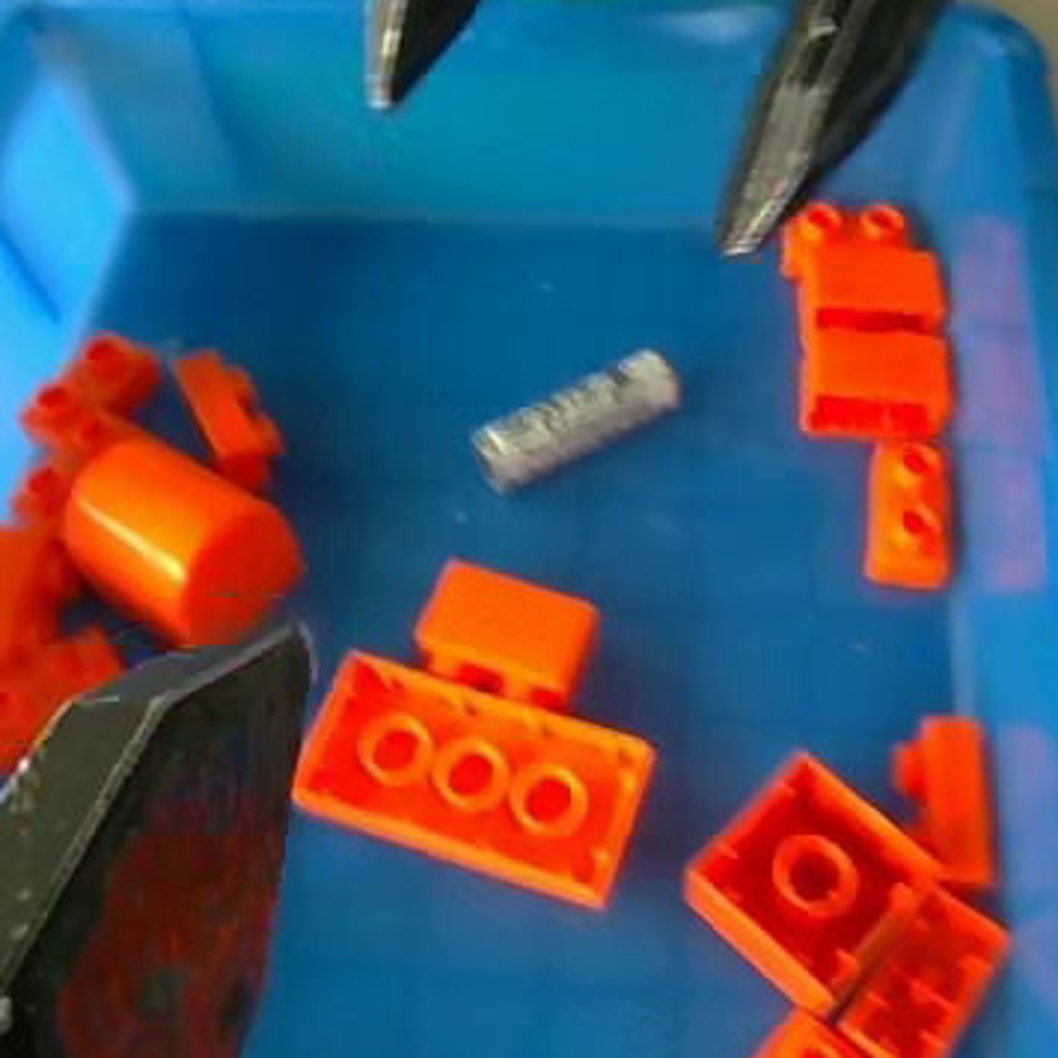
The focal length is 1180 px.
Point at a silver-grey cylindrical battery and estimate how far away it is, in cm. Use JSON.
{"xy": [601, 405], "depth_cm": 25.1}
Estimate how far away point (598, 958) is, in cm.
20.1
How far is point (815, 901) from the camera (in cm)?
19.0
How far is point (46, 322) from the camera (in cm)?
26.4
